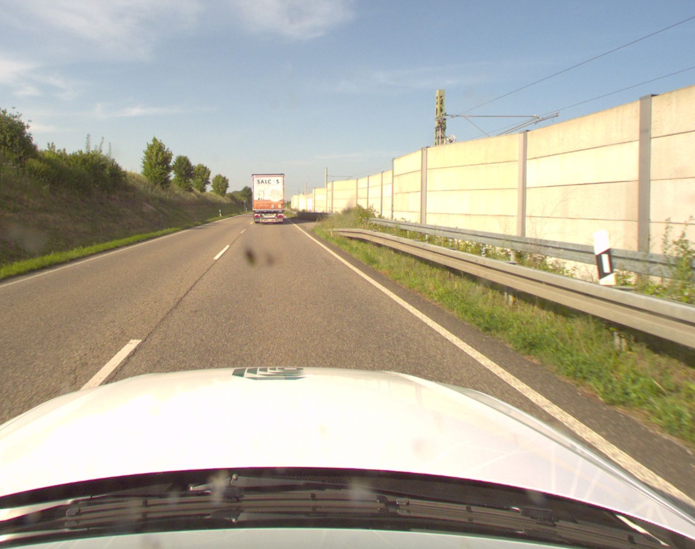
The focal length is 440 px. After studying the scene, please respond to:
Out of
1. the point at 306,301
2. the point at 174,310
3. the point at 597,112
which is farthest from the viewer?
the point at 597,112

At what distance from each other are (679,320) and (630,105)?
1047cm

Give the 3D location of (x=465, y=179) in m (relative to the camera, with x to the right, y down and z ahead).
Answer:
(4.74, -4.01, 19.11)

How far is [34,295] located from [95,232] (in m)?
14.8

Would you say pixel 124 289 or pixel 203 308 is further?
pixel 124 289

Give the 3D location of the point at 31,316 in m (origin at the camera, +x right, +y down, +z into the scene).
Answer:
(-4.37, 0.62, 5.48)

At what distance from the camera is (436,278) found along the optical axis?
8.70m

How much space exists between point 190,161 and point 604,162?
62.6m

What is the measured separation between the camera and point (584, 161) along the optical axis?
45.9ft

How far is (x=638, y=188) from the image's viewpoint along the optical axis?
12318 millimetres

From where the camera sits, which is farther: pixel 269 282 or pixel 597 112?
pixel 597 112

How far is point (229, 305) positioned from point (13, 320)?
2.99m

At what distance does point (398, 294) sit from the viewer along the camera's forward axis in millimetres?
7765

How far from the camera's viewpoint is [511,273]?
6360 mm

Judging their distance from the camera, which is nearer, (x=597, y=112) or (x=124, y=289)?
(x=124, y=289)

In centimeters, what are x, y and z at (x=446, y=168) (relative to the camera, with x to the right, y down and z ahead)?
(404, -452, 1924)

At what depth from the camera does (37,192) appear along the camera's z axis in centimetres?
1810

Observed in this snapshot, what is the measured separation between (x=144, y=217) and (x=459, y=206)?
70.8ft

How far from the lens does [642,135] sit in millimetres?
11941

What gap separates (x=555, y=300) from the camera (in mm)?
5402

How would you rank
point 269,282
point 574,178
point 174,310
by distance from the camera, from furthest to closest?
1. point 574,178
2. point 269,282
3. point 174,310

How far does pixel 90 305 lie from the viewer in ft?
20.5

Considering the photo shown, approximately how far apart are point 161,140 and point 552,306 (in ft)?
169
